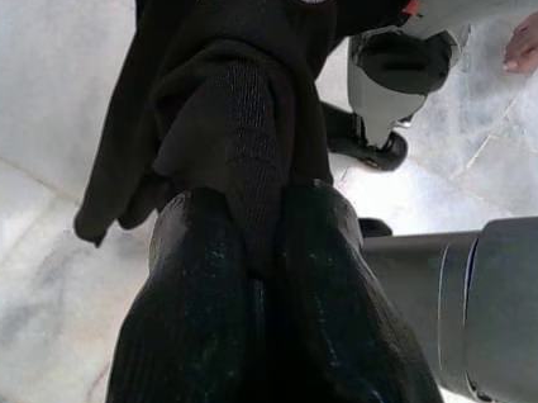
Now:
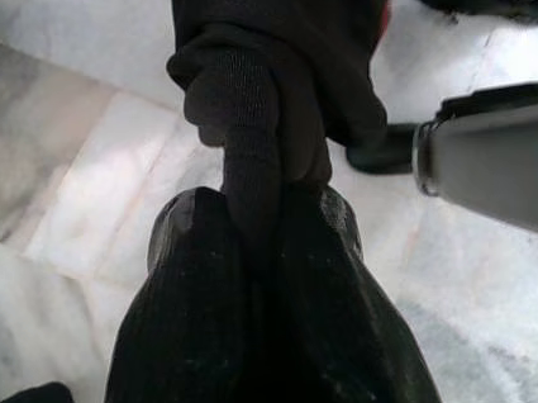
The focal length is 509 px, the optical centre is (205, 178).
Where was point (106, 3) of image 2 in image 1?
[3, 71]
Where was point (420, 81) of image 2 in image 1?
hidden
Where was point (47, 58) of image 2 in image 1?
out of view
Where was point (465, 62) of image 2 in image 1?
hidden
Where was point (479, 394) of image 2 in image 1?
out of view
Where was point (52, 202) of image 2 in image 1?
out of view
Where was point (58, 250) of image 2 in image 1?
out of view
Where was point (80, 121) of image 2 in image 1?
out of view
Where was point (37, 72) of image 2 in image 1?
out of view
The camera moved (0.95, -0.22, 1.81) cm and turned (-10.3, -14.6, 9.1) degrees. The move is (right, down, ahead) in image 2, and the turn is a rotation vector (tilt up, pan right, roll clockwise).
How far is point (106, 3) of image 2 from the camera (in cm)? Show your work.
Match in image 1: (3, 71)
Lens distortion: small
Without the rotation = (3, 71) rotated by (10.3, 14.6, -9.1) degrees = (115, 5)
Disparity in x = 115 - 106 = 9 px, too small to triangulate
Depth by eye ~ 75.6 cm
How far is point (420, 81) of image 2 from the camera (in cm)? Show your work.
Match in image 1: hidden, so can't triangulate
Depth by eye ~ 65.6 cm
